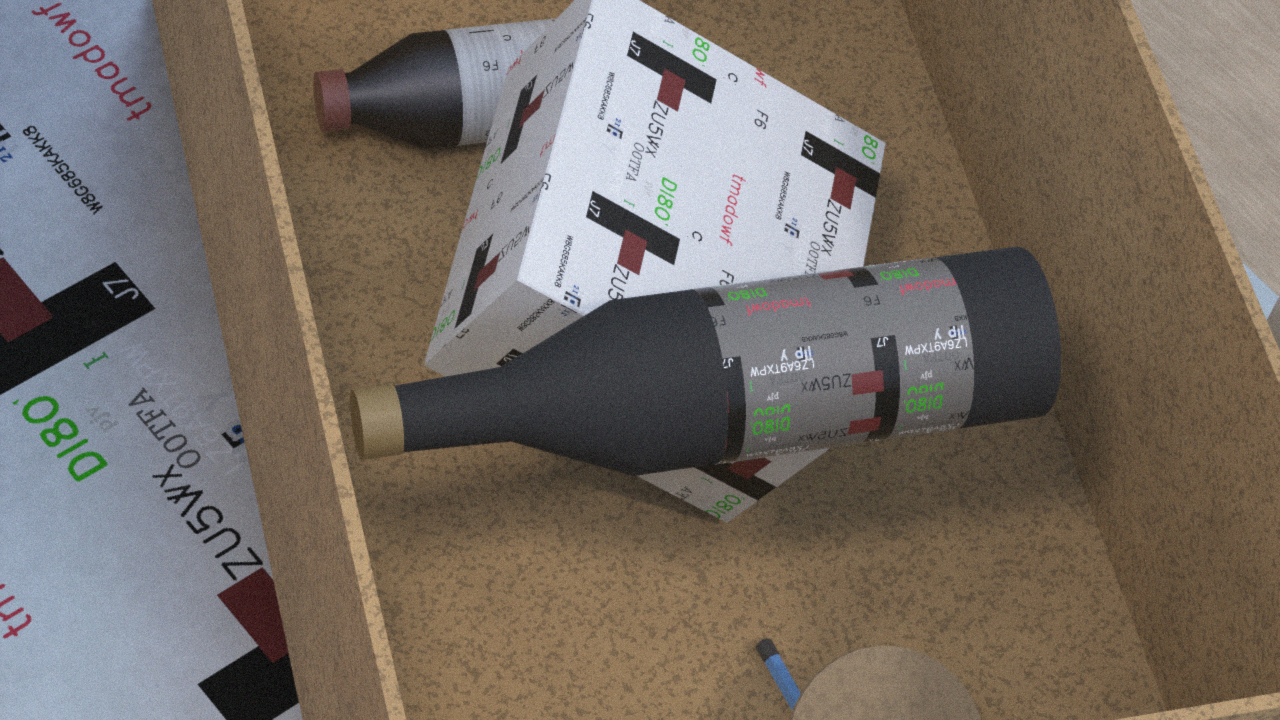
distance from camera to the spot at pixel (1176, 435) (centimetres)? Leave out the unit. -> 140
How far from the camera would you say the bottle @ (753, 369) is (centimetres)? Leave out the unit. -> 131
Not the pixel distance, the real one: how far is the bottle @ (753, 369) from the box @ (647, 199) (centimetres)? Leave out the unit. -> 14
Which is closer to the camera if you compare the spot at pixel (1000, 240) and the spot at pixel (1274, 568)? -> spot at pixel (1274, 568)
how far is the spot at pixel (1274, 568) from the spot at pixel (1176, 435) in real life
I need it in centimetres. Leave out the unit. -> 10
